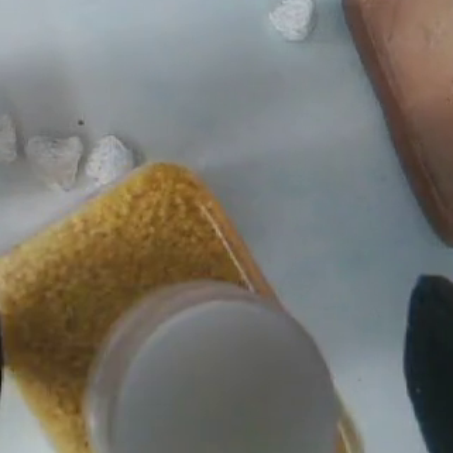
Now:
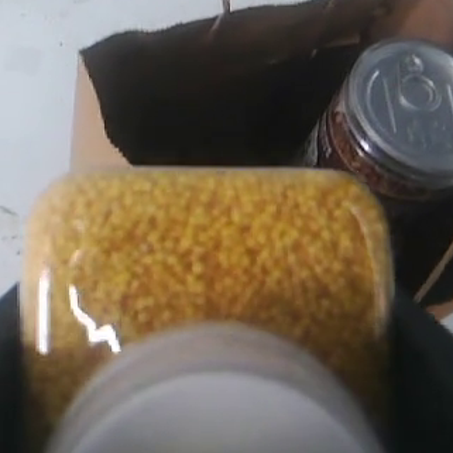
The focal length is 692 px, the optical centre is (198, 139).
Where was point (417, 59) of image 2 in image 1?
out of view
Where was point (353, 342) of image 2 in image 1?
moved
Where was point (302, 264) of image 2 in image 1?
moved
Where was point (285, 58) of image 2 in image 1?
out of view
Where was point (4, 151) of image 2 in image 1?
out of view
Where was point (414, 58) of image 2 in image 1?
out of view
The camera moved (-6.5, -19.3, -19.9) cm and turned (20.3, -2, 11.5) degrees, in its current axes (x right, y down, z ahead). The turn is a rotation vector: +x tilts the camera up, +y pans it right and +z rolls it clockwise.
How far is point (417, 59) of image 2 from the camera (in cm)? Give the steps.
Match in image 1: out of view, so can't triangulate
Estimated depth ≈ 33.1 cm
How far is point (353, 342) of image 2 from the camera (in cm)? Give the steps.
Match in image 1: it moved, so can't triangulate
Estimated depth ≈ 9.5 cm
